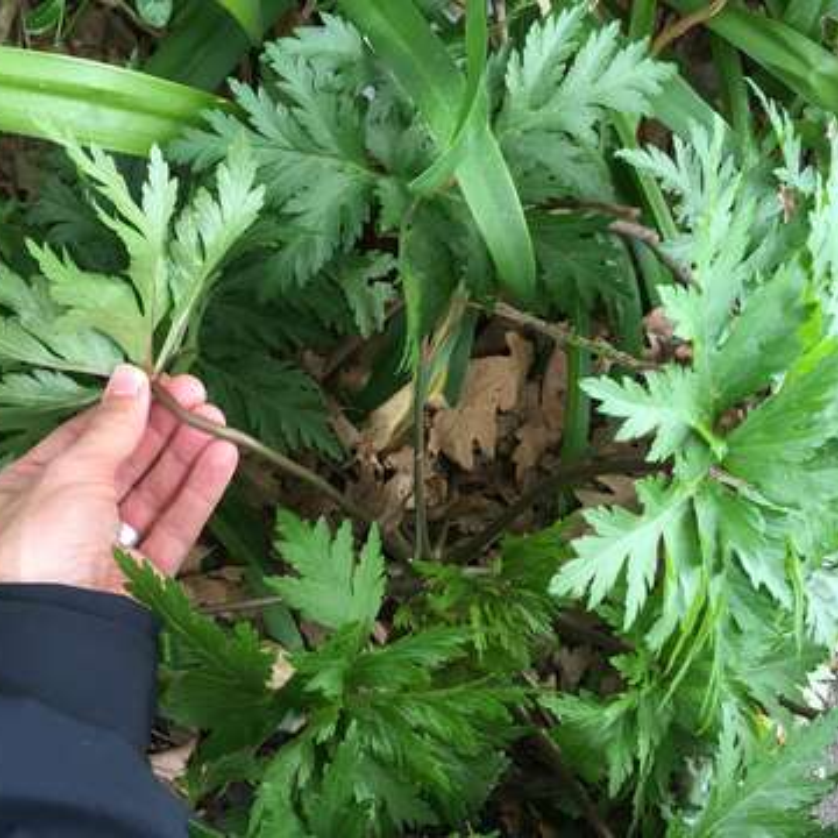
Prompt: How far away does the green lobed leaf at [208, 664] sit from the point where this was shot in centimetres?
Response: 86.7 cm.

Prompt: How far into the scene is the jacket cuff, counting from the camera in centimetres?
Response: 85.2 cm.

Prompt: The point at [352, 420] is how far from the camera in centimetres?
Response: 110.2 cm.

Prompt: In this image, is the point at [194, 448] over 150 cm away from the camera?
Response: No.

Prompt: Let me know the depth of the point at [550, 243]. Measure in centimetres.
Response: 98.2 cm.

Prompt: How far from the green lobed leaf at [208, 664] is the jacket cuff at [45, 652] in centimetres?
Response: 7.7 cm.

